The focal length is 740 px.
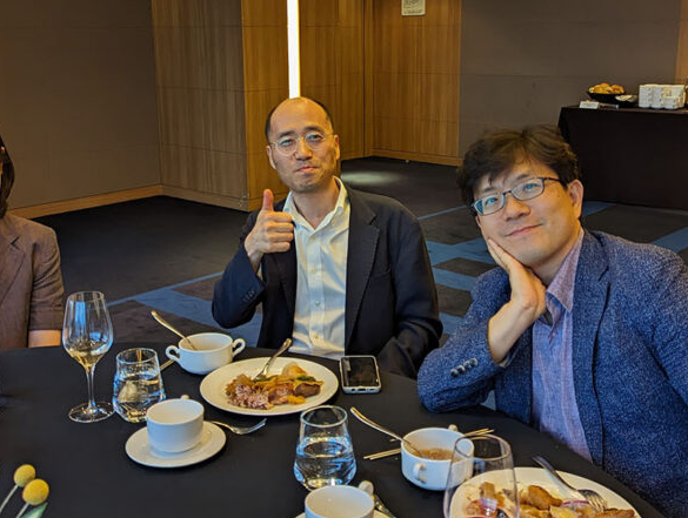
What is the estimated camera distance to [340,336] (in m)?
2.36

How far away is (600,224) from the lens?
6.60m

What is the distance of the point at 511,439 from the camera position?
1.42 meters

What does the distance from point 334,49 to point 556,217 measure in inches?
260

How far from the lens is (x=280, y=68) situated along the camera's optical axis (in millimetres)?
7256

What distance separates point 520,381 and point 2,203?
5.10 feet

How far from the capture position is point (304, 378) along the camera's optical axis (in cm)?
165

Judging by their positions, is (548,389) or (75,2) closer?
(548,389)

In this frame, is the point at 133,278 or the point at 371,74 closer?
the point at 133,278

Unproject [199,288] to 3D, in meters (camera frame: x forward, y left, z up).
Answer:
(5.15, 1.01, -0.20)

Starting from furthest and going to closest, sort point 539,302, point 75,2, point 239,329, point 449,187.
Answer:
point 449,187 → point 75,2 → point 239,329 → point 539,302

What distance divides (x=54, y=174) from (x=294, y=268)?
557cm

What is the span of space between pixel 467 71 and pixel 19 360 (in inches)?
324

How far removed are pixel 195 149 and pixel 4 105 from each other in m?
1.87

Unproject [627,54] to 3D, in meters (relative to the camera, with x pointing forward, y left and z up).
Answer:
(7.84, -3.07, 2.22)

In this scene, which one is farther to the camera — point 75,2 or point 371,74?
point 371,74

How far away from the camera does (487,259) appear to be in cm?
569

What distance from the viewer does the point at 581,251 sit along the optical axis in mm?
1604

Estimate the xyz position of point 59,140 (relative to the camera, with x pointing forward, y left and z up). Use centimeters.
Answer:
(711, 279, 117)

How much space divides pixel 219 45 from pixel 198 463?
6288 mm

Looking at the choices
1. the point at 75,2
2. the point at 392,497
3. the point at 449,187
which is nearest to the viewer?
the point at 392,497

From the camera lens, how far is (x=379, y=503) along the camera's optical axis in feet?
4.05

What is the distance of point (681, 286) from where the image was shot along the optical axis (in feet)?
4.97
